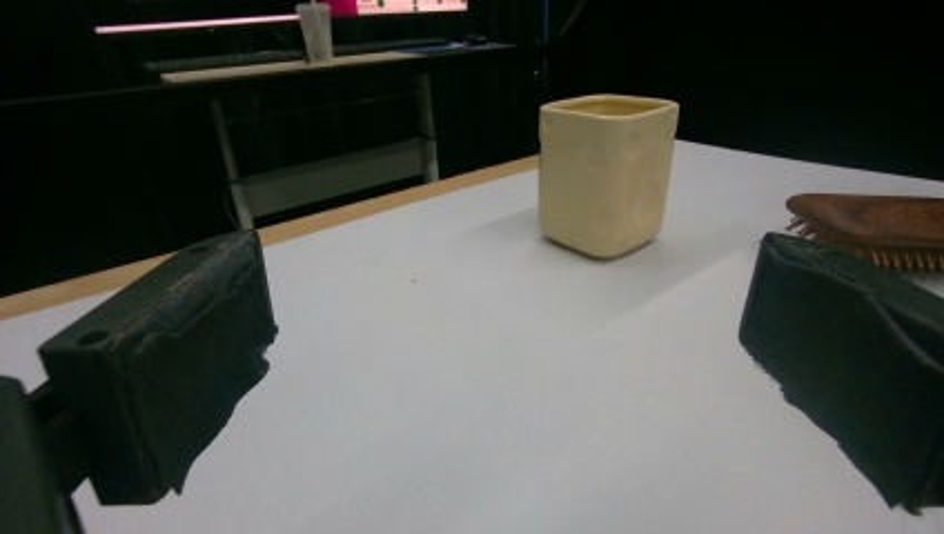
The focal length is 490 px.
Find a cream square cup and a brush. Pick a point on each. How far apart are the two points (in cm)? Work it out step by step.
Cream square cup: at (608, 172), depth ≈ 33.9 cm
Brush: at (869, 219), depth ≈ 35.7 cm
Gap across the image ≈ 20.2 cm
Depth gap = 35.7 − 33.9 = 1.8 cm
Straight-line distance = √(gap across the image² + depth gap²) = √(20.2² + 1.8²) = 20.3 cm
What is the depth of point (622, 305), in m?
0.32
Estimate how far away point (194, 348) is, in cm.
7.1
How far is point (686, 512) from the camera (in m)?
0.19
